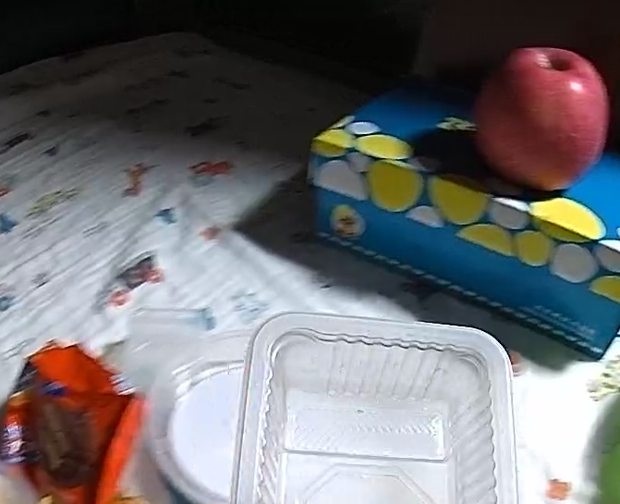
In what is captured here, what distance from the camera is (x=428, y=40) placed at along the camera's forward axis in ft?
1.54

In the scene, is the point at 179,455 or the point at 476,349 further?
the point at 179,455

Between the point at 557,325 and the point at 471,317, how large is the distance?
57mm

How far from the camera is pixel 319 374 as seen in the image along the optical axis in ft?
0.40

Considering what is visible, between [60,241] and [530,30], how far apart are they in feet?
1.29

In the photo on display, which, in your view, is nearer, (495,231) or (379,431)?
(379,431)

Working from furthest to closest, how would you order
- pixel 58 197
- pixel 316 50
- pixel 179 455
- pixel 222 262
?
pixel 316 50
pixel 58 197
pixel 222 262
pixel 179 455

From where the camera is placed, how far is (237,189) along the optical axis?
0.46 m

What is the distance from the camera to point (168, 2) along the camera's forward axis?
773 mm

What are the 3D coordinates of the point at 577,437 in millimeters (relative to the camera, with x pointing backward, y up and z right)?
(-279, -99, 149)

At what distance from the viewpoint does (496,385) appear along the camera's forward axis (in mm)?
117

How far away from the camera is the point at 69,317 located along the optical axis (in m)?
0.34

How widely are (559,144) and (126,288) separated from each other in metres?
0.28

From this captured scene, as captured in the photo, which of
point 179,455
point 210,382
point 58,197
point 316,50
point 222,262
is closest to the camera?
point 179,455

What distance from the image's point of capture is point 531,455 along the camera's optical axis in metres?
0.27

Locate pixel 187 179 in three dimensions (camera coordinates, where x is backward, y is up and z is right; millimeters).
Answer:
(-468, 63, -102)

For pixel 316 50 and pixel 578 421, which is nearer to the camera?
pixel 578 421

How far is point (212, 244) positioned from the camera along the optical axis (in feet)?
1.32

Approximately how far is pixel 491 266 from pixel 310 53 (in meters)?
0.47

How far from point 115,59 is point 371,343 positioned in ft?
2.20

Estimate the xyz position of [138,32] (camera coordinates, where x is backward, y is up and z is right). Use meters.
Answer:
(-0.771, 0.331, -0.253)

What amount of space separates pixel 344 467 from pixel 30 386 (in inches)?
7.81

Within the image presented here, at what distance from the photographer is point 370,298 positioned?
0.36 m
